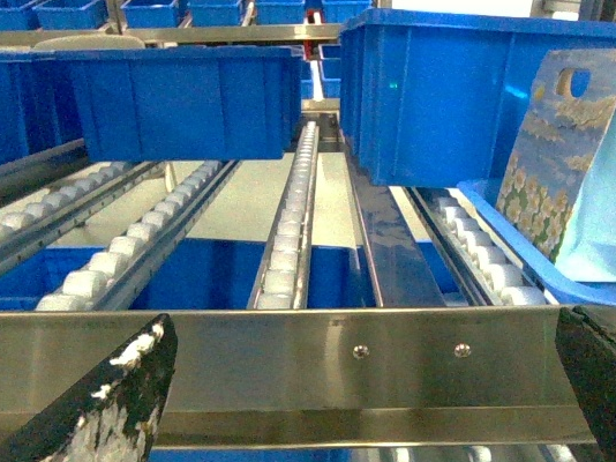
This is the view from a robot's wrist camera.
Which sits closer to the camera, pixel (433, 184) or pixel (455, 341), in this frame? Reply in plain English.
Checking pixel (433, 184) against pixel (455, 341), the one with less depth is pixel (455, 341).
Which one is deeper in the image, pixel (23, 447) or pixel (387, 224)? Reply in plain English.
Of the pair pixel (387, 224) and pixel (23, 447), the one farther out is pixel (387, 224).
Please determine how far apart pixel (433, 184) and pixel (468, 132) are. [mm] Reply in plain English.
The 3D distance between pixel (433, 184) and pixel (468, 132) comes to 66 millimetres.
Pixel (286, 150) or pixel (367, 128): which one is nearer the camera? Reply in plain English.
Depth-wise, of pixel (286, 150) and pixel (367, 128), the nearer is pixel (367, 128).
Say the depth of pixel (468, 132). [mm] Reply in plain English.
The distance between the camera and pixel (468, 132) comes out to 476 millimetres.
